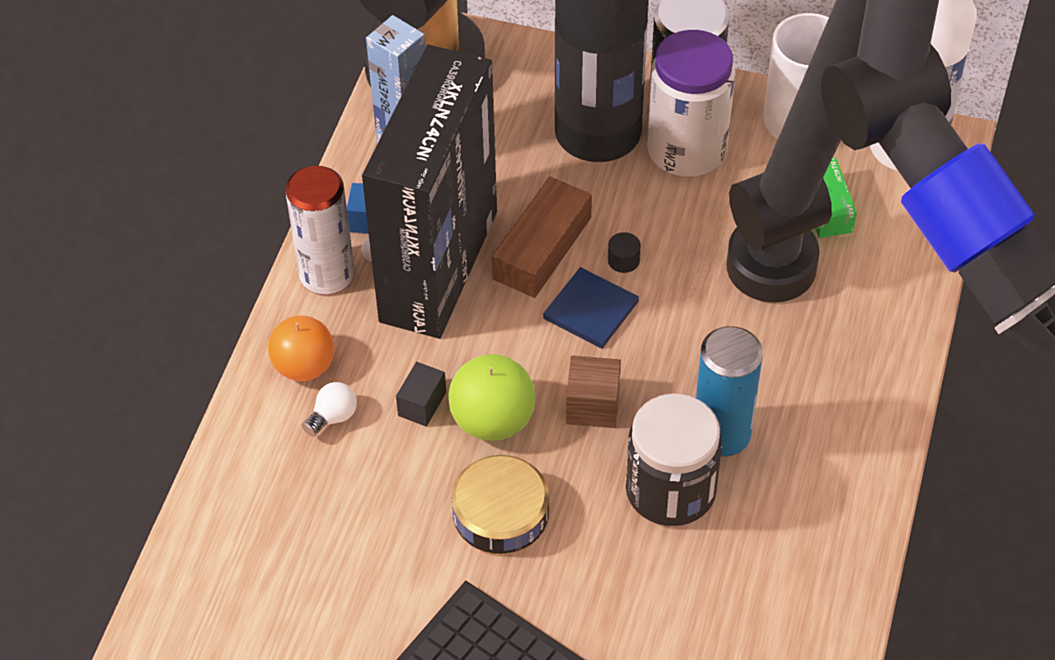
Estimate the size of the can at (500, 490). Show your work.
Actual size: about 8.9 cm
Endpoints: (500, 454), (500, 553)
Size in pixels = 553 - 454 = 99 px
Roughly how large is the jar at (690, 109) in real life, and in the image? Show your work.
Actual size: about 14.8 cm
Endpoints: (687, 176), (695, 29)
Size in pixels = sqrt((695 - 687)^2 + (176 - 29)^2) = 147 px
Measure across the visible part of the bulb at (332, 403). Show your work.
Actual size: about 4.4 cm
Endpoints: (310, 415), (354, 393)
Size in pixels = sqrt((354 - 310)^2 + (415 - 393)^2) = 49 px
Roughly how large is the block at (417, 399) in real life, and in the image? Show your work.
Actual size: about 5.2 cm
Endpoints: (406, 419), (435, 369)
Size in pixels = sqrt((435 - 406)^2 + (419 - 369)^2) = 58 px
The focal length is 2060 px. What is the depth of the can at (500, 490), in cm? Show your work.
Distance = focal length * actual size / size in pixels = 2060 * 8.9 / 99 = 185.2 cm
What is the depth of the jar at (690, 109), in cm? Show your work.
Distance = focal length * actual size / size in pixels = 2060 * 14.8 / 147 = 207.4 cm
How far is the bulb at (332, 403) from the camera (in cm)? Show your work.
Distance = focal length * actual size / size in pixels = 2060 * 4.4 / 49 = 185.0 cm
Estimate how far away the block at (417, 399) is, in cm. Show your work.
Distance = focal length * actual size / size in pixels = 2060 * 5.2 / 58 = 184.7 cm
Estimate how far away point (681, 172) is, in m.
2.030
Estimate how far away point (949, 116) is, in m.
1.993
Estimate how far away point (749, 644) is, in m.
1.739
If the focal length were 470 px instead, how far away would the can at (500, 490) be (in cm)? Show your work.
Distance = focal length * actual size / size in pixels = 470 * 8.9 / 99 = 42.3 cm
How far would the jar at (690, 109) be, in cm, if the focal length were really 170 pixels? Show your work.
Distance = focal length * actual size / size in pixels = 170 * 14.8 / 147 = 17.1 cm
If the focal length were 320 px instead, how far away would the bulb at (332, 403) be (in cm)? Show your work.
Distance = focal length * actual size / size in pixels = 320 * 4.4 / 49 = 28.7 cm
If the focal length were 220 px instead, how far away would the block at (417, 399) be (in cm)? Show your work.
Distance = focal length * actual size / size in pixels = 220 * 5.2 / 58 = 19.7 cm
